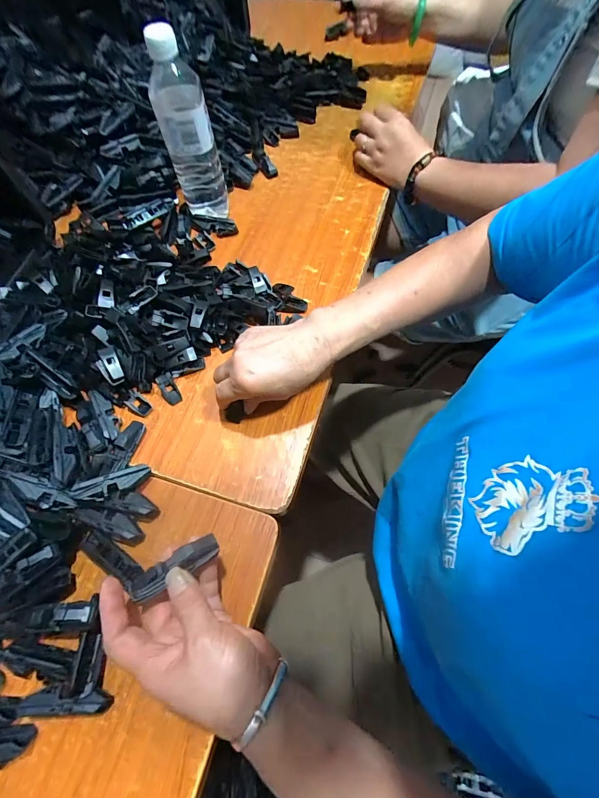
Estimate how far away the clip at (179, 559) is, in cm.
28.0
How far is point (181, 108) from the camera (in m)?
0.429
